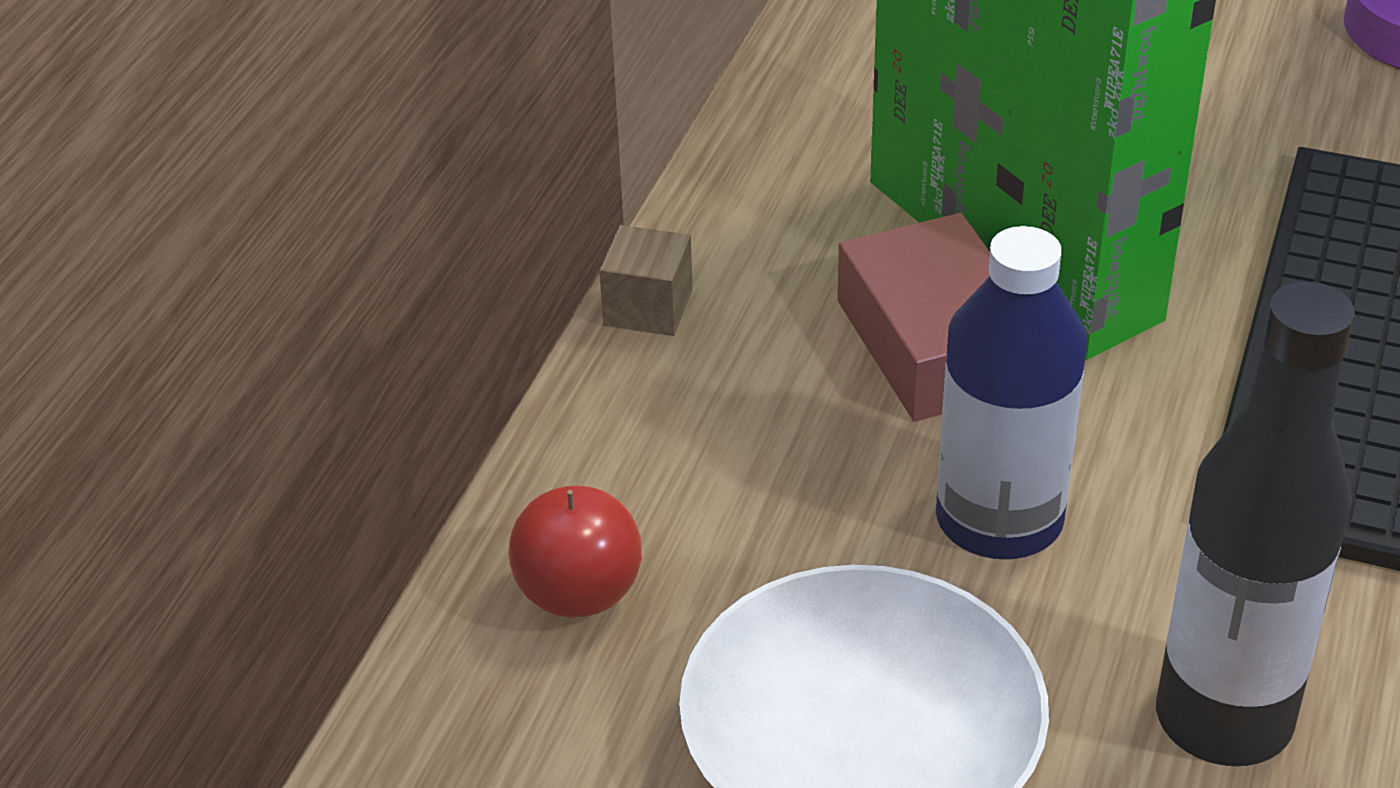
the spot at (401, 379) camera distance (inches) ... 56.2
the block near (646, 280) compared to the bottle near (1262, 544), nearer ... bottle
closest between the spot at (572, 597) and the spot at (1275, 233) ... spot at (572, 597)
